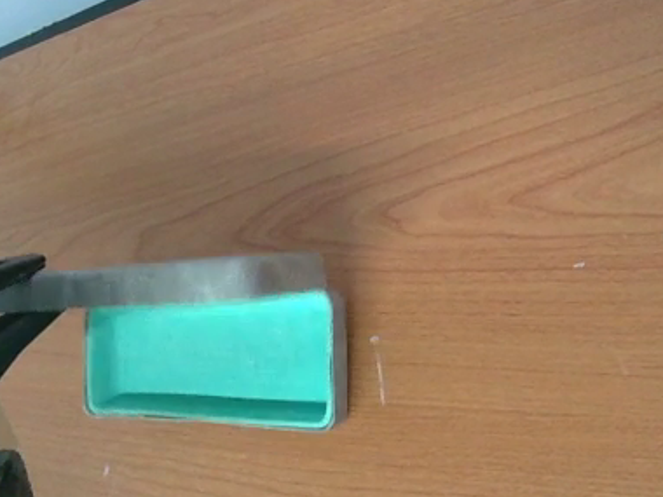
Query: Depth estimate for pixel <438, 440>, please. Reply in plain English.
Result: The photo places pixel <438, 440> at a depth of 0.294 metres.
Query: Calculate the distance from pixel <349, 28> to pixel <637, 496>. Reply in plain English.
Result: Measured point to point, pixel <349, 28> and pixel <637, 496> are 0.279 metres apart.
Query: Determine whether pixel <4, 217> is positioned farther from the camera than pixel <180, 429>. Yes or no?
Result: yes
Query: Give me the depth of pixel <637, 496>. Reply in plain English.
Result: The depth of pixel <637, 496> is 0.241 metres.
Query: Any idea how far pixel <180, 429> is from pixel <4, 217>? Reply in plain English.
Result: The distance from pixel <180, 429> to pixel <4, 217> is 0.289 metres.
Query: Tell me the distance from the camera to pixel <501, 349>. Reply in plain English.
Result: In this image, the depth of pixel <501, 349> is roughly 0.287 metres.
